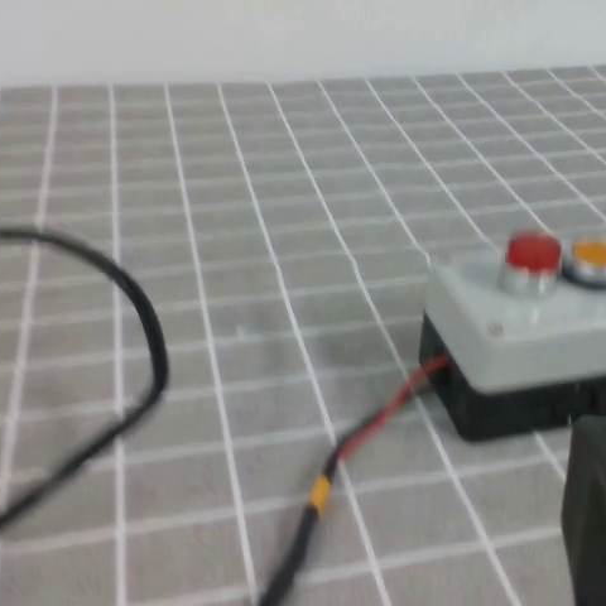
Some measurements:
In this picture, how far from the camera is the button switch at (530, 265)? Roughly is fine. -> Roughly 34 centimetres
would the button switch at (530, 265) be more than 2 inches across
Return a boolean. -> False
